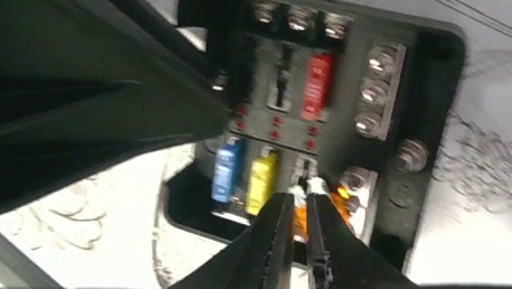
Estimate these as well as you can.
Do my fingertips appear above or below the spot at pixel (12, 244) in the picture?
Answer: In the picture, the fingertips are above the spot at pixel (12, 244).
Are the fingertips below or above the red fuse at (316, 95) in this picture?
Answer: In the picture, the fingertips are below the red fuse at (316, 95).
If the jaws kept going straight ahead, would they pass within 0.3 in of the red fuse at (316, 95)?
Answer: no
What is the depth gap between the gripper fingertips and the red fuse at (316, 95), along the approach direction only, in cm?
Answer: Estimated 2.9 cm.
